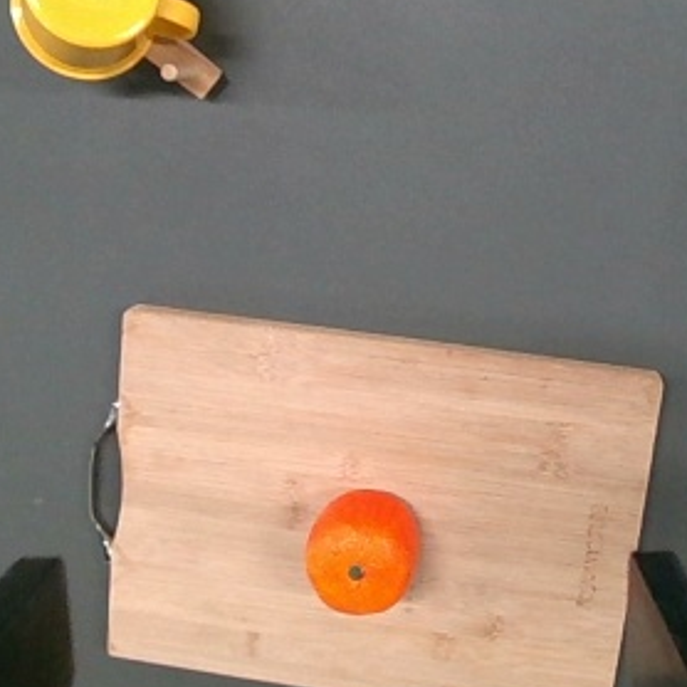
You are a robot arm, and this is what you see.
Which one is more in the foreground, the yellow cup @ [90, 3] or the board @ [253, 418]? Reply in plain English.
Weighing the yellow cup @ [90, 3] against the board @ [253, 418] for camera distance, the nearer is the yellow cup.
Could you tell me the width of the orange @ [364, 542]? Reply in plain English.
The width across the orange @ [364, 542] works out to 6.5 cm.
